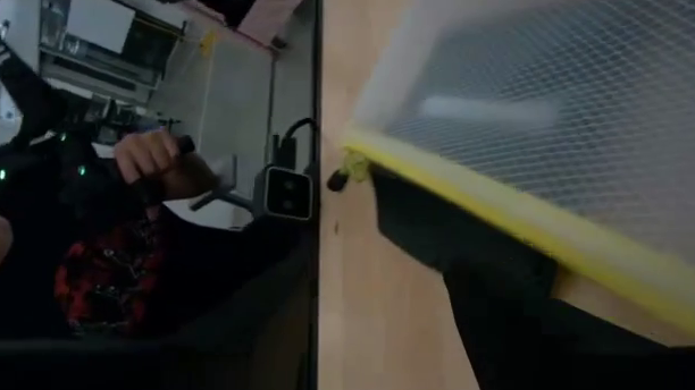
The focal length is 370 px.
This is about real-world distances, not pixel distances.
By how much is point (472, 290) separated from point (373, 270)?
0.556 ft

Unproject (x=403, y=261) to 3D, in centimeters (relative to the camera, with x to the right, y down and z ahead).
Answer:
(3.6, 4.2, 23.4)

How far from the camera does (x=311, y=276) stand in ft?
1.020

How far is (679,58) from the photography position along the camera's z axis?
144 mm

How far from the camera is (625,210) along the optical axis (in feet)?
0.477

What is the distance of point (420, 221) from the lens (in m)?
0.225

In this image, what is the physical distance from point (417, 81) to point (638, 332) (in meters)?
0.189

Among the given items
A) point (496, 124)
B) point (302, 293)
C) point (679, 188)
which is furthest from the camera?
point (496, 124)

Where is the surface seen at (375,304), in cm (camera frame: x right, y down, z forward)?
(1.8, 7.3, 24.5)

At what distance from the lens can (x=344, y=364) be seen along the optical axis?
255 millimetres

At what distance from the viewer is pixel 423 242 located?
0.221 m

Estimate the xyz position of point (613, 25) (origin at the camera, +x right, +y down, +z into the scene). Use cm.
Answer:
(12.0, -7.6, 16.5)

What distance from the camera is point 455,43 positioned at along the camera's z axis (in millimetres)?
237

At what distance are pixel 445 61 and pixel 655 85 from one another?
11.9 centimetres

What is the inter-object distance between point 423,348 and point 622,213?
0.121 meters

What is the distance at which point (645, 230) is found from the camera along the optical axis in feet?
0.455

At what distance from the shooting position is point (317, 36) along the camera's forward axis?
399mm

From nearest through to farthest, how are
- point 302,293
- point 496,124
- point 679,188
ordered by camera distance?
point 302,293, point 679,188, point 496,124

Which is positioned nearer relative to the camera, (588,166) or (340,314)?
(588,166)

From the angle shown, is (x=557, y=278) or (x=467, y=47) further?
(x=467, y=47)

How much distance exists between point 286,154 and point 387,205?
123 millimetres

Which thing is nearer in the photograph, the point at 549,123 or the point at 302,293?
the point at 302,293

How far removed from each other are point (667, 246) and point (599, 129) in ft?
0.180
